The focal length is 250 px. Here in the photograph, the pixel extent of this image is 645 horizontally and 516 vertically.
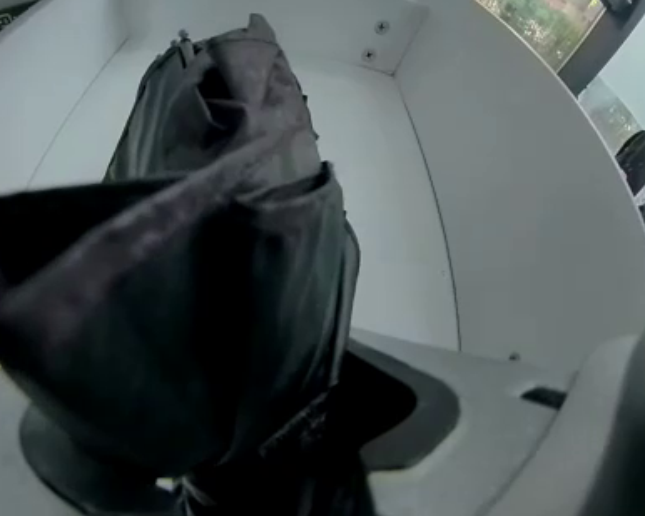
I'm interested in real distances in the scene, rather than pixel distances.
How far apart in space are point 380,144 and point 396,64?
310mm

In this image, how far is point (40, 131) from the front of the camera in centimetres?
22.1

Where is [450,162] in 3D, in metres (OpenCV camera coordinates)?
(0.253, -0.170, 0.466)

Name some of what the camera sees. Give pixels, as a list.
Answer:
- umbrella [194,283]

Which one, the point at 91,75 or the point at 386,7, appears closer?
the point at 91,75

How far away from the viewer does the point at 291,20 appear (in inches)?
17.32

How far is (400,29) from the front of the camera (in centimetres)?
48.1

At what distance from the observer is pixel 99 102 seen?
0.290 metres

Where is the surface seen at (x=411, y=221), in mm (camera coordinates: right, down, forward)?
(156, -60, 447)

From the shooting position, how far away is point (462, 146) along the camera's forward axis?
1.445 feet

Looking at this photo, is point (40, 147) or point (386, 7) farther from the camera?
point (386, 7)

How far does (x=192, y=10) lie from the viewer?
356mm

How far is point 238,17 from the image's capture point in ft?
1.313

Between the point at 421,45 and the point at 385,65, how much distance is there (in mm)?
116

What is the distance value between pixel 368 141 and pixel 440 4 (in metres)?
0.391

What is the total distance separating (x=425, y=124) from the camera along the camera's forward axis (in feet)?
1.690

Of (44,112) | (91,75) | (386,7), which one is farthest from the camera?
(386,7)

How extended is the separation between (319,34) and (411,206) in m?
0.466
